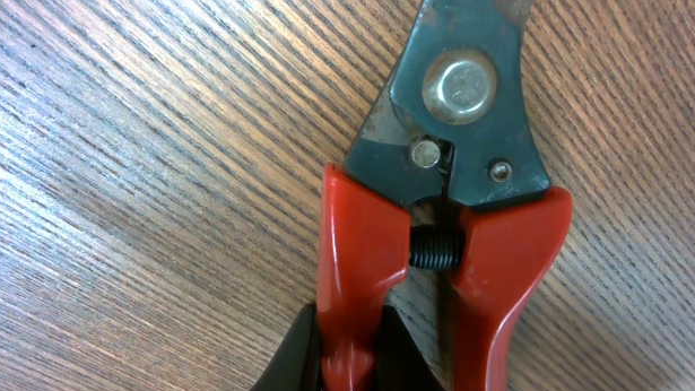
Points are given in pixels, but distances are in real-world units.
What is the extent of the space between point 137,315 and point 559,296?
0.114 m

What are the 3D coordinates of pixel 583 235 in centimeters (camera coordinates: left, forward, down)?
(-6.3, 9.6, 1.1)

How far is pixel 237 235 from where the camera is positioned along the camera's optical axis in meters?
0.089

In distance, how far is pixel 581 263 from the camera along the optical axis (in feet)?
0.324

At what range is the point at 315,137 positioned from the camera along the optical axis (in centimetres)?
8.2

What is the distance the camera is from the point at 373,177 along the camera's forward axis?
0.233ft

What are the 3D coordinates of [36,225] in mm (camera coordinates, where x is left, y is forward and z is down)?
(71, 84, 7)

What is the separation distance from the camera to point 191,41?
2.91 inches

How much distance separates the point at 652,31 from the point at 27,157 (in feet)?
0.460

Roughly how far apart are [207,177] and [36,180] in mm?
37

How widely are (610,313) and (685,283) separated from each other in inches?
0.89

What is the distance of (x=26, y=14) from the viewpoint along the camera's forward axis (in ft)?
0.231

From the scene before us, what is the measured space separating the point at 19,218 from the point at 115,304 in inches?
1.13

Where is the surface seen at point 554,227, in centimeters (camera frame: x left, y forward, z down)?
(-4.1, 7.2, 0.6)

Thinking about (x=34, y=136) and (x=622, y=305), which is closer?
(x=34, y=136)

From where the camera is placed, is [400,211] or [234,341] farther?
[234,341]

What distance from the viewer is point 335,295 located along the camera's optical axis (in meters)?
0.071

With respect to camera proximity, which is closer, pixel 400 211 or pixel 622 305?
pixel 400 211

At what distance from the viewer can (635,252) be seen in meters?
0.099

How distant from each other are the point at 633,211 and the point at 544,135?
0.116 feet

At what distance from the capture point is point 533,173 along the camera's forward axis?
0.070 meters
